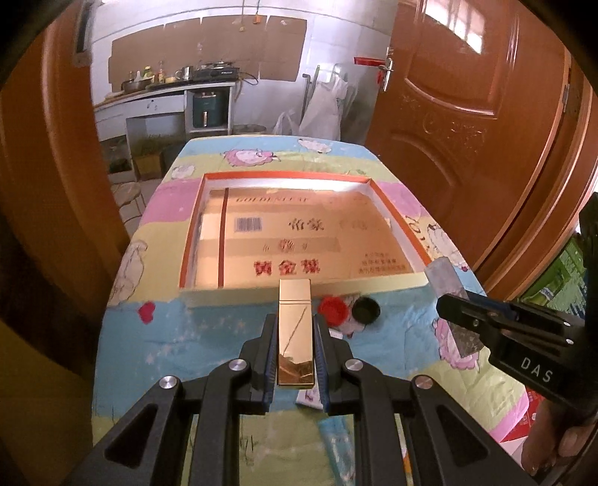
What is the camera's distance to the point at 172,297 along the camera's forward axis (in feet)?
0.709

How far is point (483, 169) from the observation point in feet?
1.477

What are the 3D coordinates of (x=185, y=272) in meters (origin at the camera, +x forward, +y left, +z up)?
(0.215, 0.114, -0.012)

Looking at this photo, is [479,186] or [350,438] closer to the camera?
[350,438]

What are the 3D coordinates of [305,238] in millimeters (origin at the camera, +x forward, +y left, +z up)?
(299, -11, 29)

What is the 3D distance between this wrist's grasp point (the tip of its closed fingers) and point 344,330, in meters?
0.111

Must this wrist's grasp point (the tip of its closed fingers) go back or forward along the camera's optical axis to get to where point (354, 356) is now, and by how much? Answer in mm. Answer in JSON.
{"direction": "forward", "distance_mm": 75}

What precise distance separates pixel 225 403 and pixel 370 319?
7.99 inches

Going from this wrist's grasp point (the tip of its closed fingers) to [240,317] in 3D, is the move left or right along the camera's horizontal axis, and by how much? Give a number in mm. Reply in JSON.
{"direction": "left", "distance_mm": 55}

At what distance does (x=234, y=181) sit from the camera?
356 millimetres

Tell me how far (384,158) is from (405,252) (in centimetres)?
80.1

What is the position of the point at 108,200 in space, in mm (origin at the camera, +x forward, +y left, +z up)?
(204, 232, 75)

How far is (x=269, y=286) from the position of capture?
20.8cm

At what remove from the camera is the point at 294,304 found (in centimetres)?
11.8

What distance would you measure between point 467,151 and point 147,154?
201.8 centimetres

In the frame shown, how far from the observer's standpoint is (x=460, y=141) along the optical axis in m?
0.507

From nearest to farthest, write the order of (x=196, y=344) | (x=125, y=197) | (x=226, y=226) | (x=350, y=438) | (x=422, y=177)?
(x=350, y=438), (x=196, y=344), (x=226, y=226), (x=422, y=177), (x=125, y=197)

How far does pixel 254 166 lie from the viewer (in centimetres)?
43.9

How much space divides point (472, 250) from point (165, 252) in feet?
2.456

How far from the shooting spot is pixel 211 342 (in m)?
0.194

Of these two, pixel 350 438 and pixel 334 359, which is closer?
pixel 334 359

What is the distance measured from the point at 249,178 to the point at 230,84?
1320 millimetres

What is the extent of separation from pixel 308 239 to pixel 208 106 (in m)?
1.636

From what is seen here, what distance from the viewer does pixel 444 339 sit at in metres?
0.226

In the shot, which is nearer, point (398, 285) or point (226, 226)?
point (398, 285)

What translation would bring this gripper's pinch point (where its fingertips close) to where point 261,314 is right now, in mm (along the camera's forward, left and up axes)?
(92, 35, -19)

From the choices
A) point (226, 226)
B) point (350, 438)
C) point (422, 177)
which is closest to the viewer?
point (350, 438)
